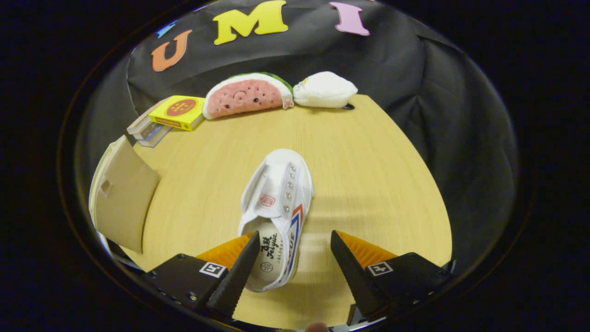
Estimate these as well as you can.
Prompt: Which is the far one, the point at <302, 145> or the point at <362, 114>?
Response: point at <362, 114>

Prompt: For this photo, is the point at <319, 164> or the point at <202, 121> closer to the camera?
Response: point at <319, 164>

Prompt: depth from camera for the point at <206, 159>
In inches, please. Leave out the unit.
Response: 11.9

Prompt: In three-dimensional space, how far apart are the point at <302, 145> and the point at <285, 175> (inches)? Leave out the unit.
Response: 6.0

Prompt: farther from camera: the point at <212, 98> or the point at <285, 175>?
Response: point at <212, 98>

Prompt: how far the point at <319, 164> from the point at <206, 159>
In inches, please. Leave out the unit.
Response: 10.2

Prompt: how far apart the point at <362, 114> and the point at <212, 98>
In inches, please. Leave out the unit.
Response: 18.9

